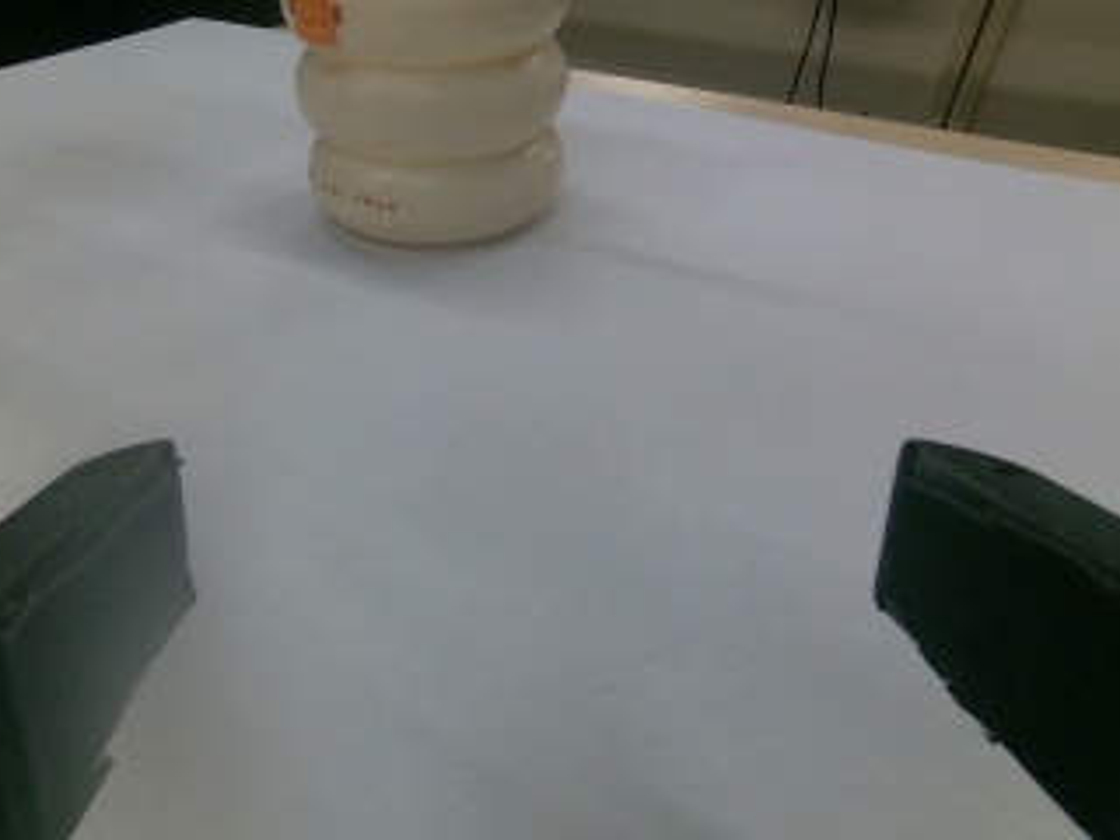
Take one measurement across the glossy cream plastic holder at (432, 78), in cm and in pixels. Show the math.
True size ≈ 8.7 cm
Edges: (309, 122), (551, 122)
Apparent size = 551 − 309 = 242 px
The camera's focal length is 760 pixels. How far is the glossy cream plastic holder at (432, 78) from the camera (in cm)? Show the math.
Depth = focal length × true size ÷ apparent size = 760 × 8.7 ÷ 242 = 27.3 cm
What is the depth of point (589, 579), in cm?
16.7
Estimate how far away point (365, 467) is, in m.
0.197
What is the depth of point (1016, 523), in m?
0.072
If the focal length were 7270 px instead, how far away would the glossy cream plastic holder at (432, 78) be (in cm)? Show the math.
Depth = focal length × true size ÷ apparent size = 7270 × 8.7 ÷ 242 = 261.4 cm
